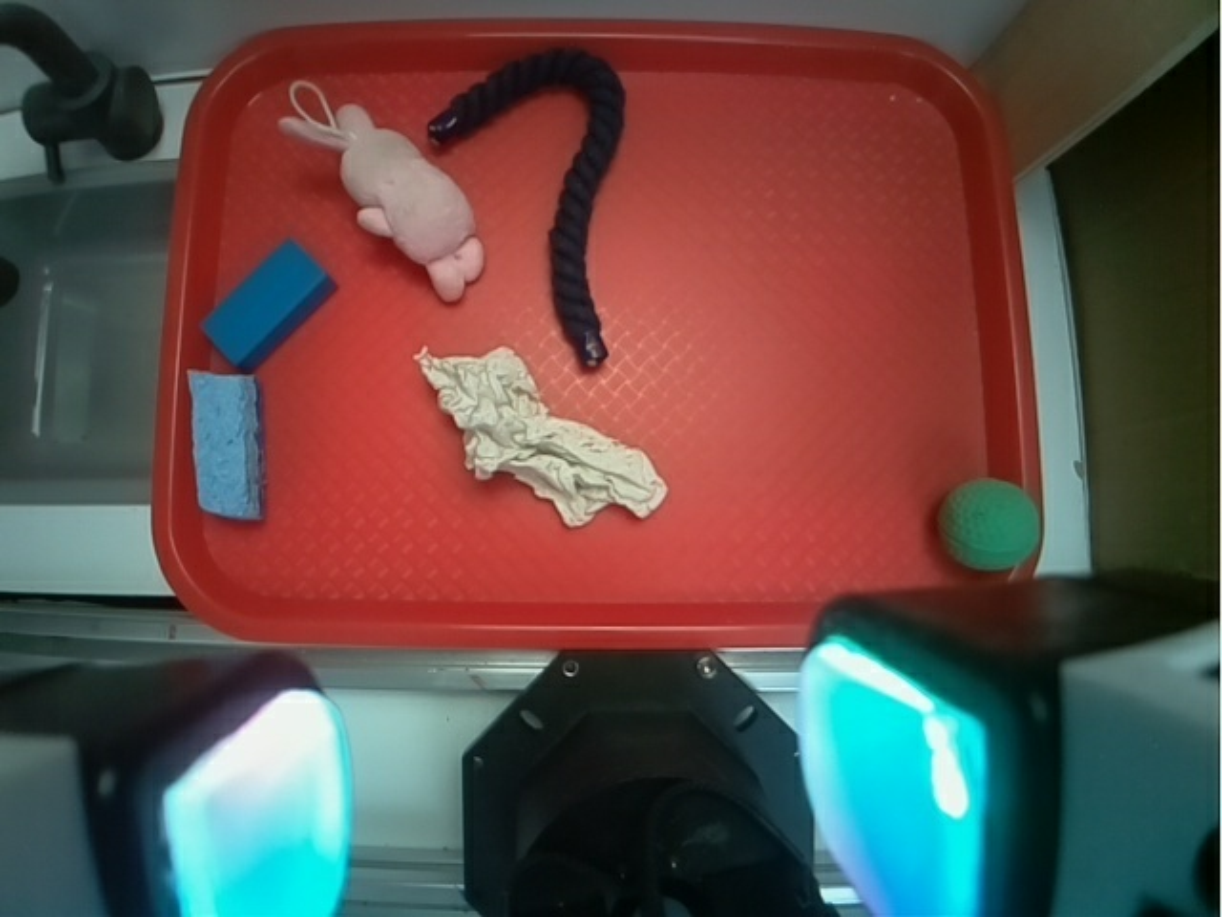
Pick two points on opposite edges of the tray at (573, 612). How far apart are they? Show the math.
Physical size ≈ 40.7 cm
Edges: (165, 335), (1026, 335)
Size in pixels = 1026 - 165 = 861 px
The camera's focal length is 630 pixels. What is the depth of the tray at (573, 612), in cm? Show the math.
Distance = focal length × physical size / size in pixels = 630 × 40.7 / 861 = 29.8 cm
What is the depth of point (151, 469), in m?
0.29
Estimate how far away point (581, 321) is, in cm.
29.4
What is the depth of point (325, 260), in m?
0.30
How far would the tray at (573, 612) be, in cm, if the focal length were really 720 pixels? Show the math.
Distance = focal length × physical size / size in pixels = 720 × 40.7 / 861 = 34.0 cm
